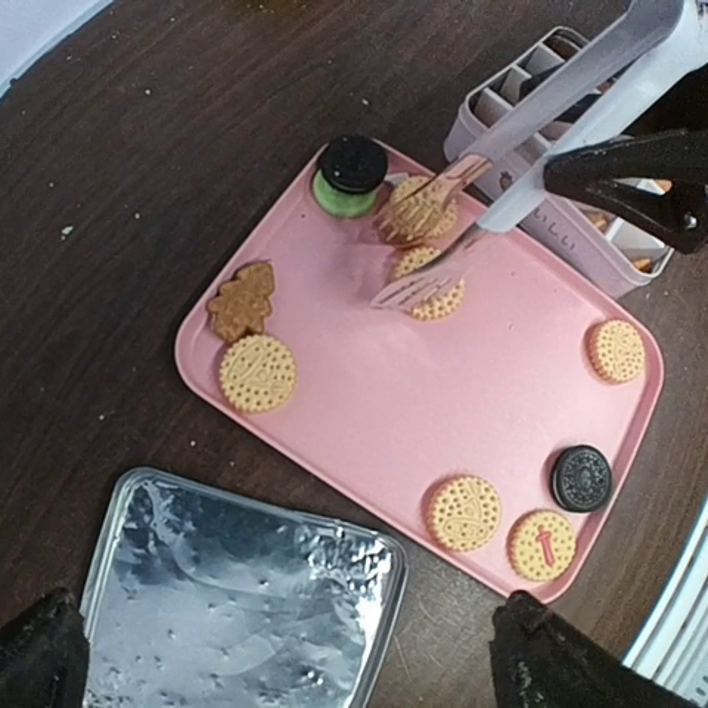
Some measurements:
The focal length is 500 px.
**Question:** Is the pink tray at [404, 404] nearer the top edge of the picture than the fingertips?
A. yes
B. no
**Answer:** A. yes

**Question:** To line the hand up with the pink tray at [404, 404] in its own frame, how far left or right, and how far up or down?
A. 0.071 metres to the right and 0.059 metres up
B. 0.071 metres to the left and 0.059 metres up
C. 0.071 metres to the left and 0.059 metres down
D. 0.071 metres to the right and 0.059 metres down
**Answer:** D. 0.071 metres to the right and 0.059 metres down

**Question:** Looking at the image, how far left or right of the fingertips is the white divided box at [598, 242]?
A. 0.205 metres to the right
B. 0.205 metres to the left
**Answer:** A. 0.205 metres to the right

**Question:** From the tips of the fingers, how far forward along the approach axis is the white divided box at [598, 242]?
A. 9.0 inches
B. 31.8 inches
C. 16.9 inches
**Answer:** A. 9.0 inches

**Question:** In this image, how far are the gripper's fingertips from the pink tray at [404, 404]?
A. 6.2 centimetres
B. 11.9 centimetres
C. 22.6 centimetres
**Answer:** C. 22.6 centimetres

